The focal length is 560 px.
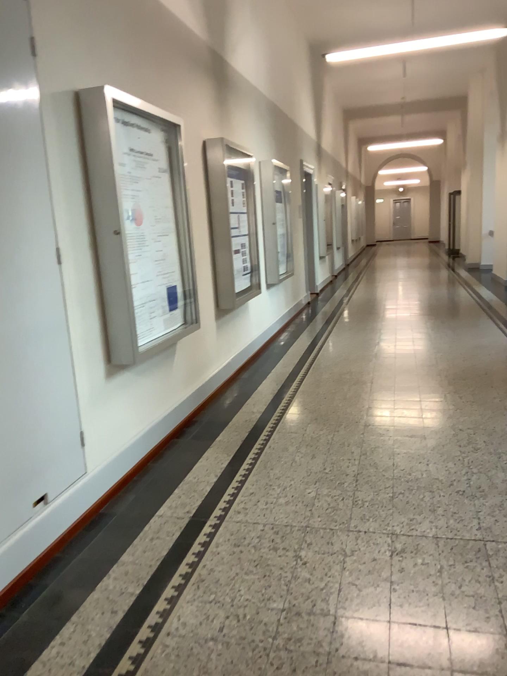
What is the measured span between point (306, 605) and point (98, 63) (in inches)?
115

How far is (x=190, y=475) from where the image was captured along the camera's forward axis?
133 inches

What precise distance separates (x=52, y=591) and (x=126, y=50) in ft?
9.98

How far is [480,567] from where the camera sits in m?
2.33

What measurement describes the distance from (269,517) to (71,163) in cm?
204

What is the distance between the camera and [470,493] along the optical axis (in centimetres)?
292

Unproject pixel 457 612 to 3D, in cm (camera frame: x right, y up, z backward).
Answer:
(75, -103, -208)

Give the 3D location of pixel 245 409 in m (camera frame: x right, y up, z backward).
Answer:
(-0.07, -0.58, -4.47)

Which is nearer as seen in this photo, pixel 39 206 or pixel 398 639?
pixel 398 639

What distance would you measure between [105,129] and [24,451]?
1.69m

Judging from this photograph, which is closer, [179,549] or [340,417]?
[179,549]

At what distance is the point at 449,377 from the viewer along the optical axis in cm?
494

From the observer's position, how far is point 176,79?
14.0 feet

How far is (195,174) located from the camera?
14.7ft

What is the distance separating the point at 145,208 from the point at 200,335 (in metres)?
1.29

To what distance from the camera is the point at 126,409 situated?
11.2ft

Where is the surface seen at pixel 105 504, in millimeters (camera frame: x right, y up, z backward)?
(-807, -912, -3037)

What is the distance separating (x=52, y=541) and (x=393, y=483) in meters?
1.78

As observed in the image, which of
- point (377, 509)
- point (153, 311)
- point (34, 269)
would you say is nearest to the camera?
point (34, 269)

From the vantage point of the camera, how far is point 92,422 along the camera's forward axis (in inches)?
119

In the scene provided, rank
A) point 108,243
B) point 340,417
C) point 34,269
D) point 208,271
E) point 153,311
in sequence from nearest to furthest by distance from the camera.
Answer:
point 34,269
point 108,243
point 153,311
point 340,417
point 208,271

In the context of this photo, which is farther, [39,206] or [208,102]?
[208,102]

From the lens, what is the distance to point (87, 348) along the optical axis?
2982mm
